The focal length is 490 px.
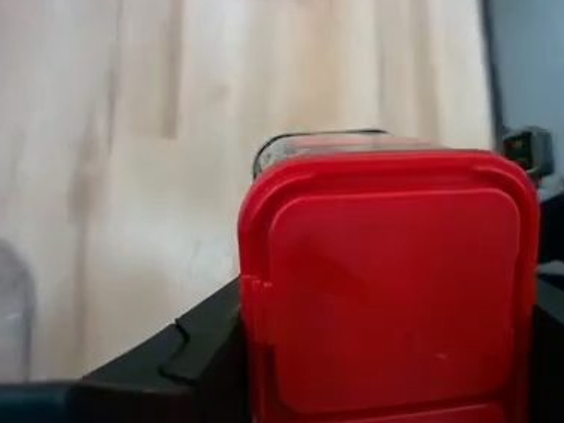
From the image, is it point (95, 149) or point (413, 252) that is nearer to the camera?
point (413, 252)

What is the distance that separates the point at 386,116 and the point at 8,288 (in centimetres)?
32.2

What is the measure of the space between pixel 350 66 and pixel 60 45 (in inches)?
9.17

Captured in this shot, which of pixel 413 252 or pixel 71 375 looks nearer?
pixel 413 252

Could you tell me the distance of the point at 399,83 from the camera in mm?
457

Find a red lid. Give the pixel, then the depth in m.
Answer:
[383, 294], 0.071 m

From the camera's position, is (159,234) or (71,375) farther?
(159,234)

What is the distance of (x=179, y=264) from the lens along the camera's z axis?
0.357 m

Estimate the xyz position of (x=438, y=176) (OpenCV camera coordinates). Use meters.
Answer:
(0.023, -0.005, 0.069)

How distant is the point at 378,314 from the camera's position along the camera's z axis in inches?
2.81

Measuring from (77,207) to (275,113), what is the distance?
16.4 centimetres

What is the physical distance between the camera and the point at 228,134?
38.6 centimetres

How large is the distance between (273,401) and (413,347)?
2.3cm

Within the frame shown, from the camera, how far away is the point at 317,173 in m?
0.068

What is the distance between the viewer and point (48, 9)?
354mm

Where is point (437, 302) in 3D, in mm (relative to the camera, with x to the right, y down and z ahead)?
(23, 14, 71)

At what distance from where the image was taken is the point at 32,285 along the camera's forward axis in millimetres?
324

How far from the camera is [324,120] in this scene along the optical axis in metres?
0.420
